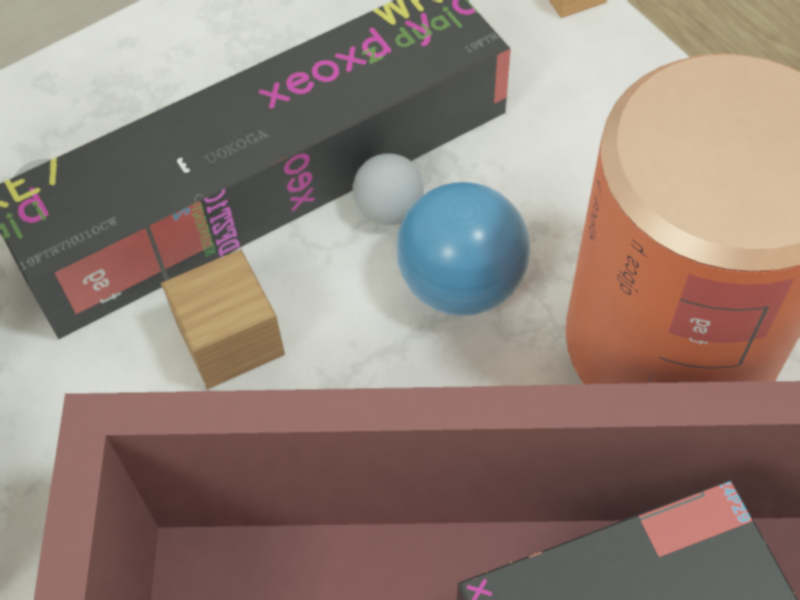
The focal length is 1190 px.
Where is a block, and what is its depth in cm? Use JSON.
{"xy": [224, 318], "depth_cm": 39.2}
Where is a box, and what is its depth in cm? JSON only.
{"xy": [247, 155], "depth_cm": 41.4}
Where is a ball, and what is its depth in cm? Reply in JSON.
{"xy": [387, 188], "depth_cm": 42.4}
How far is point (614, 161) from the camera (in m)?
0.322
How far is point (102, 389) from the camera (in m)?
0.413
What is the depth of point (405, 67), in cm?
43.3
